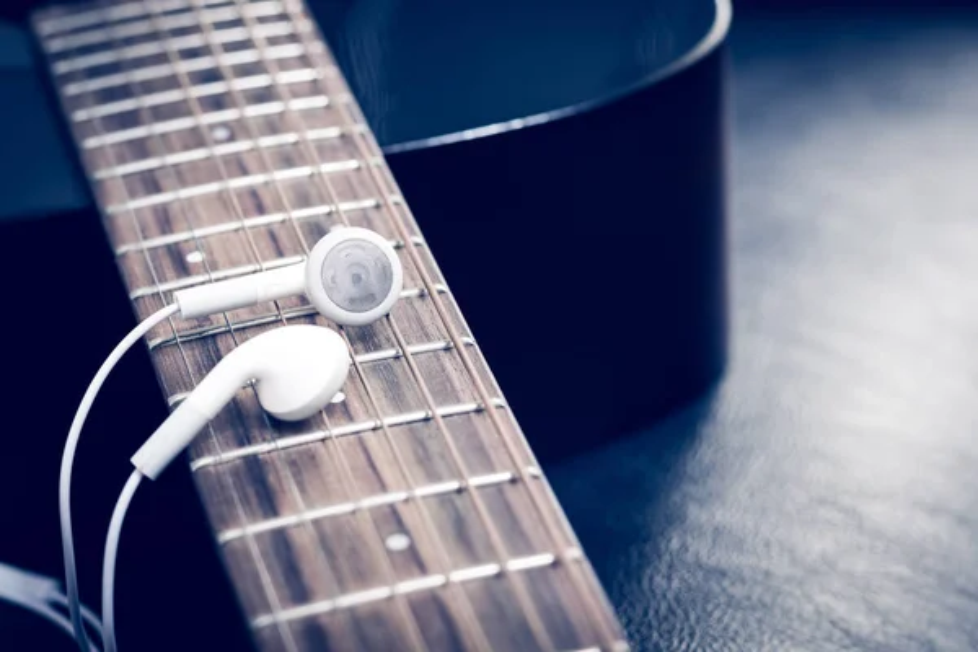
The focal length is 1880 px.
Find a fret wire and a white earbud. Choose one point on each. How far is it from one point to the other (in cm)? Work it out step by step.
Fret wire: pixel (424, 584), depth ≈ 27.7 cm
White earbud: pixel (325, 279), depth ≈ 30.9 cm
Offset across the image ≈ 4.9 cm
Depth offset = 30.9 - 27.7 = 3.2 cm
Straight-line distance = √(offset across the image² + depth offset²) = √(4.9² + 3.2²) = 5.9 cm
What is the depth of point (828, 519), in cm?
40.5
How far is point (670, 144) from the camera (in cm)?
40.1
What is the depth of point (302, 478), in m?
0.29
